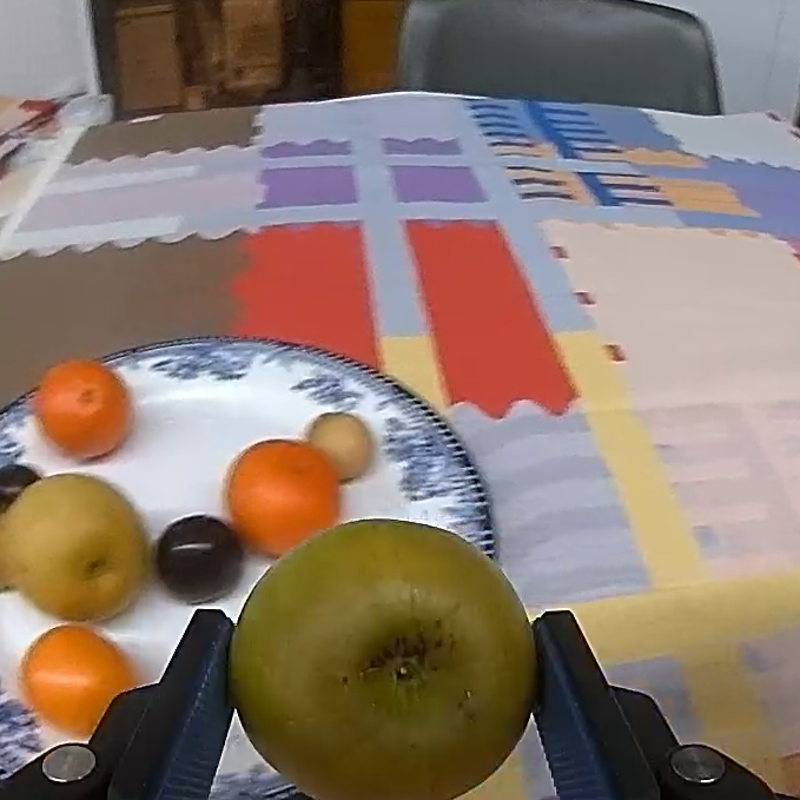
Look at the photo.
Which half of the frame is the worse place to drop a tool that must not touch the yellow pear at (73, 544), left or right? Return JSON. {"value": "left"}
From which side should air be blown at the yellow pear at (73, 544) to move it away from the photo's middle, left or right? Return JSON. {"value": "right"}
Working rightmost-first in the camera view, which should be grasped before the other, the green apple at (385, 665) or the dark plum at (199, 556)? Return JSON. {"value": "the green apple"}
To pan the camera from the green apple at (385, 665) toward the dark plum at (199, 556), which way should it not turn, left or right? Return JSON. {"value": "right"}
